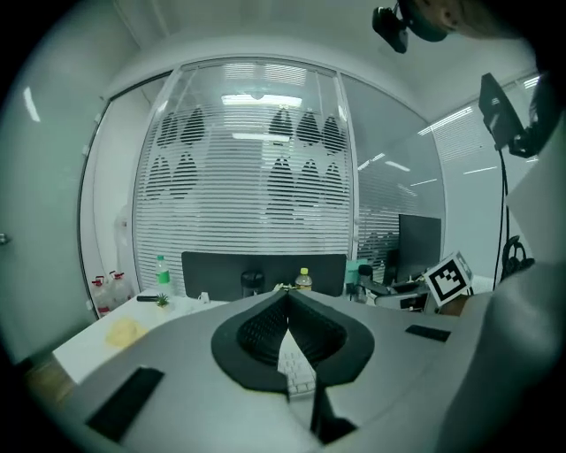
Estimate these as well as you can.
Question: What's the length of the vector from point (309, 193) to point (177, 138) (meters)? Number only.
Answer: 0.823

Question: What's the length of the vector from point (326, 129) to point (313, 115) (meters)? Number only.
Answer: 0.122

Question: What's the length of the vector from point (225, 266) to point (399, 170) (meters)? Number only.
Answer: 1.246

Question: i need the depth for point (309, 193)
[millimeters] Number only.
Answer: 683

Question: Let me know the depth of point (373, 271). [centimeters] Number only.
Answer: 73.3

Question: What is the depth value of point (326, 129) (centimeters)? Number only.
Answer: 69.6

